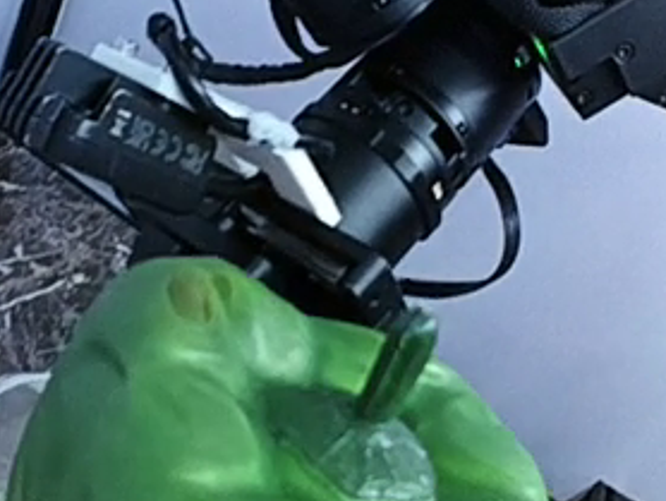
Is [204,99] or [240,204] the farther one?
[240,204]

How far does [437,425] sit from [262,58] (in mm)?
670

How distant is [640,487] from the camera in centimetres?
74.1

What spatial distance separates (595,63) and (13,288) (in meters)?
0.50

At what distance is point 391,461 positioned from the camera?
9.0cm

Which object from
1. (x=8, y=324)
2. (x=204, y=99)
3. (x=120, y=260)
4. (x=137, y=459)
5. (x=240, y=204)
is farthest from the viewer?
(x=120, y=260)

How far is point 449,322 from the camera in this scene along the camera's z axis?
2.479ft

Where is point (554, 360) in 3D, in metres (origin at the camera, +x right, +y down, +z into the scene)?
(0.202, 0.101, 0.730)

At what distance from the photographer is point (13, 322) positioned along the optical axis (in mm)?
585

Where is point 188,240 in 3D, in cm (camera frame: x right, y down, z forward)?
(-4.2, -0.3, 23.5)

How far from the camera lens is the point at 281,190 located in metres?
0.23

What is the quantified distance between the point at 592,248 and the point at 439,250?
13.8 cm

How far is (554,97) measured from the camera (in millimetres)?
653

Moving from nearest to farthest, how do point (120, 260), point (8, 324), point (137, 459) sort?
point (137, 459) → point (8, 324) → point (120, 260)

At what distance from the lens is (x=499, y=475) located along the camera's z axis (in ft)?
0.31

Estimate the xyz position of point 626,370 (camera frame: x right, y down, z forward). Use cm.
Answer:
(26.5, 11.0, 70.7)

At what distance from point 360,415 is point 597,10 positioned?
18.6cm

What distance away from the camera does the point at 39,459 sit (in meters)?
0.09

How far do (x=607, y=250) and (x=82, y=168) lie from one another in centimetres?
57.9

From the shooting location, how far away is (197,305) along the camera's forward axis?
0.312 feet

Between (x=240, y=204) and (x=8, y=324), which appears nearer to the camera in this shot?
(x=240, y=204)

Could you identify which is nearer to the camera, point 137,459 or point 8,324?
point 137,459

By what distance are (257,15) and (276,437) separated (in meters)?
0.68
